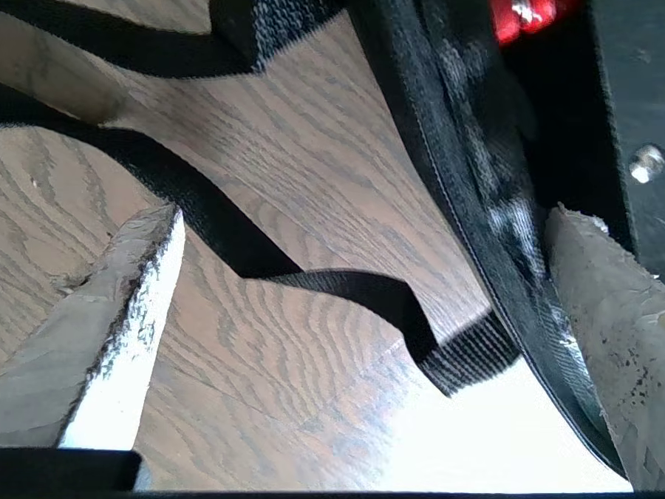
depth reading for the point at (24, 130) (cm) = 22.2
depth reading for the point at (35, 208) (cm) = 24.0
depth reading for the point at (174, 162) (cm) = 23.3
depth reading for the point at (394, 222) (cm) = 28.2
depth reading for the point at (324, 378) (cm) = 33.6
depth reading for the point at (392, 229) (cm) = 28.4
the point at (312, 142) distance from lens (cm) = 24.8
